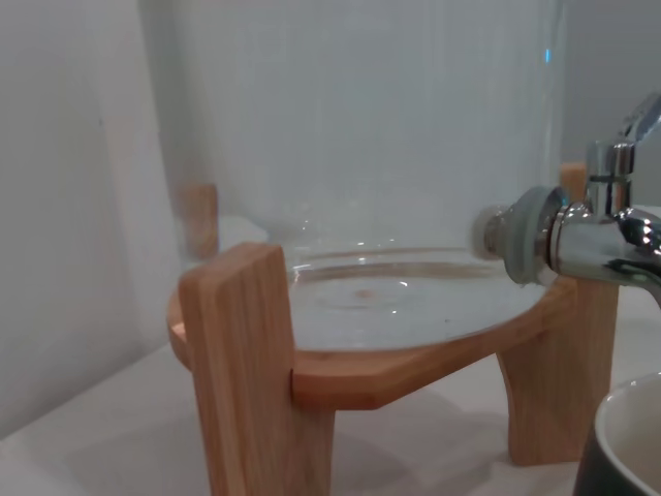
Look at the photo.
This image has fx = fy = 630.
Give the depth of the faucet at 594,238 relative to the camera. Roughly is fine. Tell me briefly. Close to 19 cm.
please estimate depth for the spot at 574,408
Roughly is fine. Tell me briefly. Depth: 28 cm.
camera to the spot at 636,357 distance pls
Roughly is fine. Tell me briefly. Close to 38 cm.
